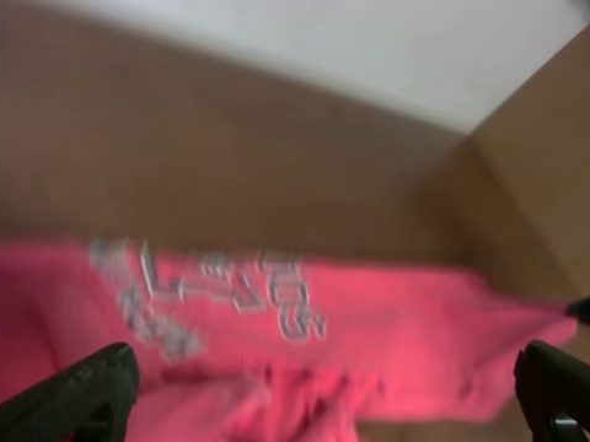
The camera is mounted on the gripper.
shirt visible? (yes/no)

Yes.

